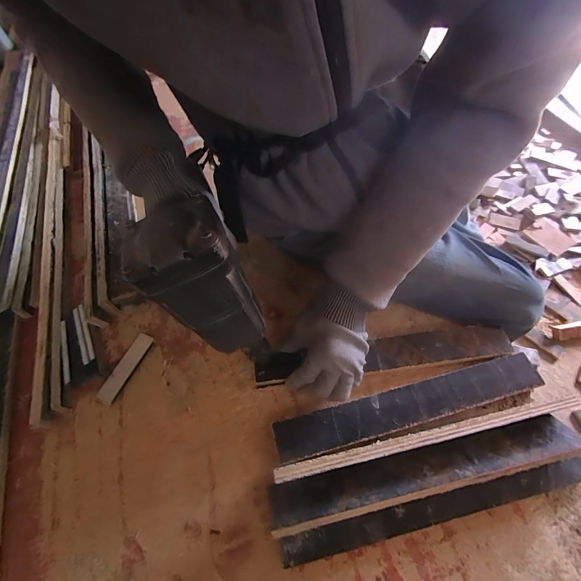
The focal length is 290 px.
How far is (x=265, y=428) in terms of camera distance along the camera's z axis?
1.244 ft

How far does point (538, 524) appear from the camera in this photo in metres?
0.330

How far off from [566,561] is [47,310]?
29.00 inches

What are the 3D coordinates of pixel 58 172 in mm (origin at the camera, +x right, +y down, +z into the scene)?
(-511, -260, 638)

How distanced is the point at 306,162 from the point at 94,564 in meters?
0.503

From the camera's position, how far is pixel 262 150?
35.0 cm

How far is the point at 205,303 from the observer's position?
23.1cm

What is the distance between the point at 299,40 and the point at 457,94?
0.508ft

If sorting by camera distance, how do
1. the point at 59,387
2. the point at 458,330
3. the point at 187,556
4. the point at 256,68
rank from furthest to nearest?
the point at 458,330 > the point at 59,387 > the point at 187,556 > the point at 256,68

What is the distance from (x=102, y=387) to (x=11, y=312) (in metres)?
0.204

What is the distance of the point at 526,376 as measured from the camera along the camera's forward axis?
1.306 ft

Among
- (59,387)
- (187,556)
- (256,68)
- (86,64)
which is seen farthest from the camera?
(59,387)

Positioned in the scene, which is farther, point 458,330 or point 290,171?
point 458,330

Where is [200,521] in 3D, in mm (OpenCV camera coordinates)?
(-102, 262, 329)

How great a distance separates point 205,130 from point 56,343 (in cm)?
36.6

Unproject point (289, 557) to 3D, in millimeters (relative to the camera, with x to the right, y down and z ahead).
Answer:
(-1, 279, 303)

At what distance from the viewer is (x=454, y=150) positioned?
0.266 m

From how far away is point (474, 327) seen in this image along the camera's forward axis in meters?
0.445

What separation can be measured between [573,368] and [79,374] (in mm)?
1465

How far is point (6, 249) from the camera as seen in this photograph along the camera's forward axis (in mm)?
496

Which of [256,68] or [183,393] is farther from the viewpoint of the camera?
[183,393]

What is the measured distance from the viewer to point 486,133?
0.838 feet
